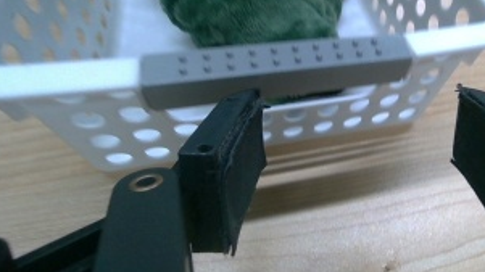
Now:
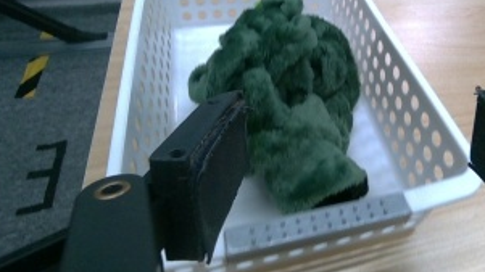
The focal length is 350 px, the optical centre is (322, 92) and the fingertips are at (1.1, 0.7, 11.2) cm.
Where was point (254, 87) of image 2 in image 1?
out of view
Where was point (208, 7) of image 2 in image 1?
out of view
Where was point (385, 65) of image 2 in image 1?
out of view
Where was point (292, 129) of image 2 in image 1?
out of view
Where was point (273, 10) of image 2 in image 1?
out of view
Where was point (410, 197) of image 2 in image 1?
[412, 39]
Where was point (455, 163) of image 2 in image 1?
[472, 19]
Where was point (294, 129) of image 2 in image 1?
out of view
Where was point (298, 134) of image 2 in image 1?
out of view
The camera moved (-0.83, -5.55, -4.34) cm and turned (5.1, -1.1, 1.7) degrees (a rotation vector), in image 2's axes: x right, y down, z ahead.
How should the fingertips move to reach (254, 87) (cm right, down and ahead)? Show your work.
In image 1: out of view, so can't triangulate
Estimated depth ≈ 18.6 cm
Right of the camera = (x - centre x) × depth / focal length = (254 - 322) × 18.6 / 350 = -3.6 cm
Down from the camera = (y - centre y) × depth / focal length = (87 - 92) × 18.6 / 350 = -0.3 cm
From the fingertips = (right, down, depth) - fingertips = (-3.6, -0.3, 18.6) - (1.1, 0.7, 11.2) = (-4.7, -1.0, 7.4) cm
Is that point where the fingertips would close? no
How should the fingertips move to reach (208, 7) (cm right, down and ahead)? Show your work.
In image 1: out of view, so can't triangulate
Estimated depth ≈ 33.1 cm
Right of the camera = (x - centre x) × depth / focal length = (208 - 322) × 33.1 / 350 = -10.8 cm
Down from the camera = (y - centre y) × depth / focal length = (7 - 92) × 33.1 / 350 = -8.0 cm
From the fingertips = (right, down, depth) - fingertips = (-10.8, -8.0, 33.1) - (1.1, 0.7, 11.2) = (-11.9, -8.7, 21.9) cm
Is that point where the fingertips would close? no
